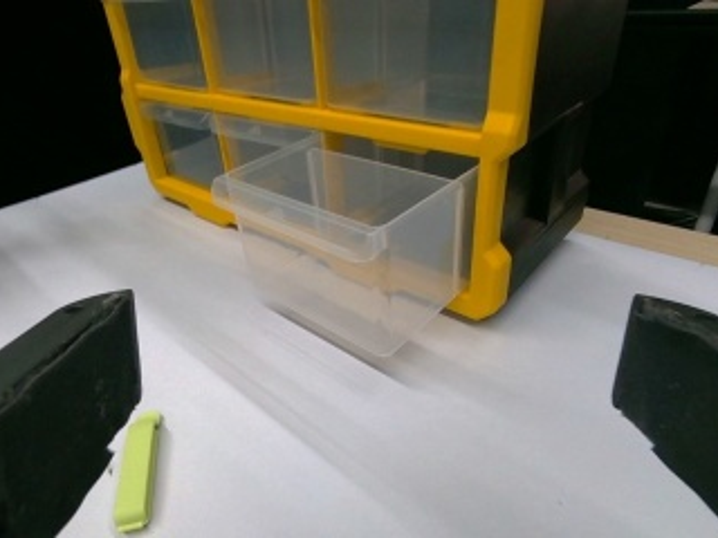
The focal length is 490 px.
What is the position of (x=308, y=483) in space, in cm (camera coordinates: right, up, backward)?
(-2.3, -9.8, -22.2)

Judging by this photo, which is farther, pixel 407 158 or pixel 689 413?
pixel 407 158

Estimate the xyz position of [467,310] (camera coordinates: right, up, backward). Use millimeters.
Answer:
(66, -25, -304)

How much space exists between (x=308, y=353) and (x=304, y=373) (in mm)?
17

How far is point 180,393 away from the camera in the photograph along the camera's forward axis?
27.3 centimetres

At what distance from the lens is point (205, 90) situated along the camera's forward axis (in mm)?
392

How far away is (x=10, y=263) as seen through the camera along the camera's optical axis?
0.421 meters

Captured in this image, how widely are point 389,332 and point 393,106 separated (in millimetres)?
133

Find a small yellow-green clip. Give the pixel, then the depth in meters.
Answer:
[137,467], 0.222 meters

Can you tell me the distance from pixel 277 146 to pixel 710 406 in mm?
348

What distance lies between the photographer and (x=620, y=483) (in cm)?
21.6

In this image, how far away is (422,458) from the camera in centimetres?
23.1

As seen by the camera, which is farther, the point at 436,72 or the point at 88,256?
the point at 88,256

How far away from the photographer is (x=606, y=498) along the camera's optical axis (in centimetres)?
21.0

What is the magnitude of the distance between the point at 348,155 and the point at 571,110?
0.136m

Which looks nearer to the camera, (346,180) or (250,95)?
(346,180)

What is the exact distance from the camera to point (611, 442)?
23.4 centimetres

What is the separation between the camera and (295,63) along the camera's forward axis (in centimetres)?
31.8
